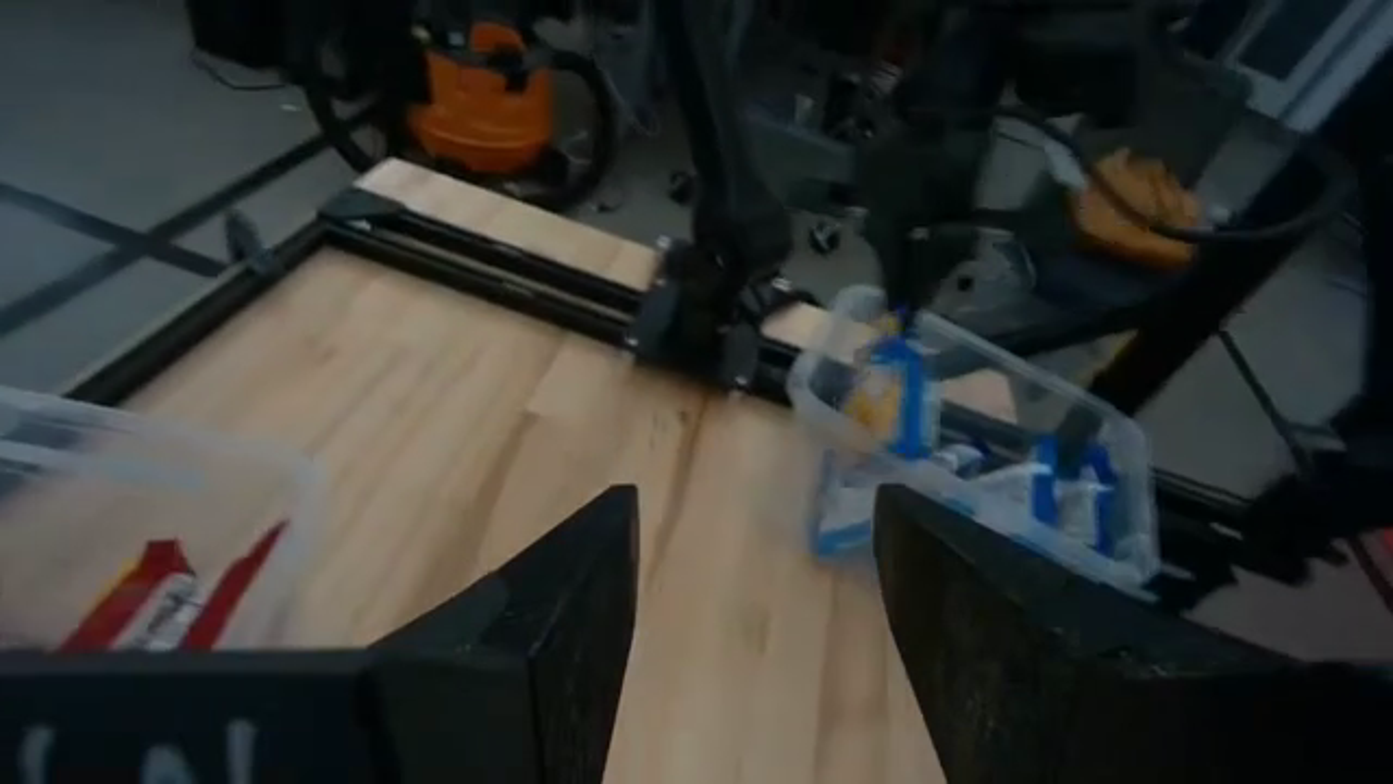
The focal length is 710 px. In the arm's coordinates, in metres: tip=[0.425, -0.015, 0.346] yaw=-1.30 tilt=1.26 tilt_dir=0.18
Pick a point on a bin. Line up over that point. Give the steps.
Bin: at (1006, 508)
Going straight down, the gripper lands: below the picture
Error right in the picture ~ 0.246 m
Error up in the picture ~ 0.234 m
Picture right, in the arm's axes = (cos(yaw), sin(yaw)) = (cos(-1.30), sin(-1.30)) = (0.267, -0.964)
Picture up, in the arm's axes = (-sin(yaw), cos(yaw)) = (0.964, 0.267)
Move = error right * picture right + error up * picture up = 0.246 * (0.267, -0.964) + 0.234 * (0.964, 0.267) = (0.291, -0.175) m
New position = tip + move = (0.425, -0.015) + (0.291, -0.175) = (0.716, -0.190) m
Length of the move = sqrt(0.291**2 + (-0.175)**2) = 0.340 m
Lined up before the move (within 0.02 m)? 0.340 >= 0.02, so no
